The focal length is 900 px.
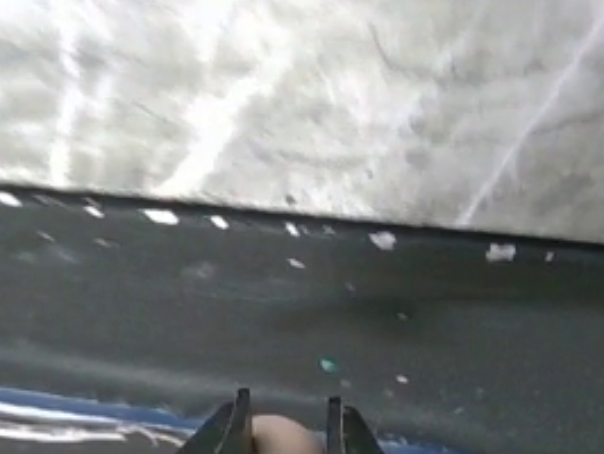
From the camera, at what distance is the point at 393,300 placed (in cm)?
16.9

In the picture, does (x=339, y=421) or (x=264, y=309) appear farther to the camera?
(x=264, y=309)

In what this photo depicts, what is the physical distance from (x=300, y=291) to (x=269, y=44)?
5.2 cm

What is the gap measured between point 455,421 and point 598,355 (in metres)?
0.035

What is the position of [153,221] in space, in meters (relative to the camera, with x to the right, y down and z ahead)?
(-0.028, -0.001, 0.169)

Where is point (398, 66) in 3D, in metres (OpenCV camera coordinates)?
(0.015, -0.024, 0.139)

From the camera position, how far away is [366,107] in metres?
0.145

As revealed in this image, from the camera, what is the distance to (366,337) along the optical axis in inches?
6.95

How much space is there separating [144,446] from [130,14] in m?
0.107

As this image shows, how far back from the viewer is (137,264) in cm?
17.6

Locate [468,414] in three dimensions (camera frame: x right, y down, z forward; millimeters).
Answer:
(35, 39, 185)

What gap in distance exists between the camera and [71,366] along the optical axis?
7.91 inches

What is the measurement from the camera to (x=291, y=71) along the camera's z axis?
143mm

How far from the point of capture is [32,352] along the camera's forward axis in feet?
0.659

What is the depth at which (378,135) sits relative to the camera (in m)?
0.147

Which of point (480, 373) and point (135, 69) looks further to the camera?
point (480, 373)

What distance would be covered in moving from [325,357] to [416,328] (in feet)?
0.071

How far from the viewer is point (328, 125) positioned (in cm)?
14.8

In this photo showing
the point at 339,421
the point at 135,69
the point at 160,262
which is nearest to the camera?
the point at 339,421

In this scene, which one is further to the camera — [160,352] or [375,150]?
[160,352]

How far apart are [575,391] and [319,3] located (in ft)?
0.304

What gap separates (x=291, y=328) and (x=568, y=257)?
0.185 feet

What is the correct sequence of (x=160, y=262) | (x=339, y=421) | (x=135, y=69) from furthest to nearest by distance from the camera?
1. (x=160, y=262)
2. (x=135, y=69)
3. (x=339, y=421)
